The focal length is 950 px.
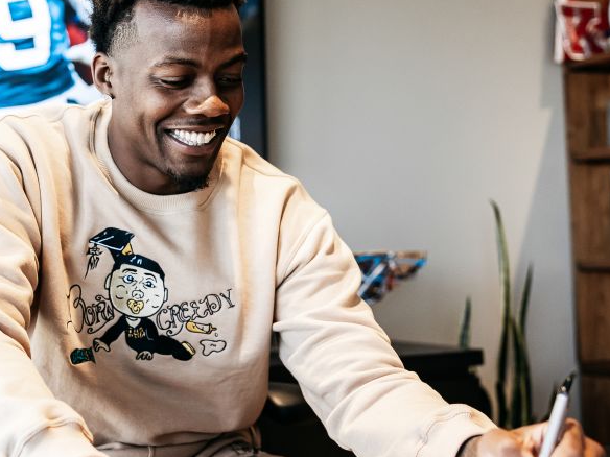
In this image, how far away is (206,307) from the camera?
1.39 m

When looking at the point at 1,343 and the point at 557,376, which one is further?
the point at 557,376

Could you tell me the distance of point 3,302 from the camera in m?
1.13

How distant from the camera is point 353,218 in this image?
3.09 metres

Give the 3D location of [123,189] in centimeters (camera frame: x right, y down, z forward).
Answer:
(-27, -6, 142)

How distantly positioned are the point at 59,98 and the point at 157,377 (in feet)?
4.76

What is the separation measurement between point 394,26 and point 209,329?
2.05m

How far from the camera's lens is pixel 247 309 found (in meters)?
1.43

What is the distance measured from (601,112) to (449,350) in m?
1.33

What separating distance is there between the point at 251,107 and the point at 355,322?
158cm

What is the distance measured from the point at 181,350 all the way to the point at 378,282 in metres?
1.41

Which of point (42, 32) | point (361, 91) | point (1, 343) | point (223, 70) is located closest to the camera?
point (1, 343)

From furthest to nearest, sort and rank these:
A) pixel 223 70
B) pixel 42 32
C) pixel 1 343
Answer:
pixel 42 32
pixel 223 70
pixel 1 343

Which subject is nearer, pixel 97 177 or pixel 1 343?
pixel 1 343

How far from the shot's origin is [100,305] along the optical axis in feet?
4.39

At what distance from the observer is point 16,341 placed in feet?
3.56

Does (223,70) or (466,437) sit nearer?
(466,437)

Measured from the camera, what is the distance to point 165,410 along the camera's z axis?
137cm

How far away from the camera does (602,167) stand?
3560mm

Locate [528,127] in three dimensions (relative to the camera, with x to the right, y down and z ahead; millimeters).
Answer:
(758, -348, 3432)

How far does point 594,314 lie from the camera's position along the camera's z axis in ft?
11.5

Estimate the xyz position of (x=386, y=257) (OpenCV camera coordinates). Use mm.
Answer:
(223, 80, 2714)

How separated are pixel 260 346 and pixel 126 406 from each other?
0.22m
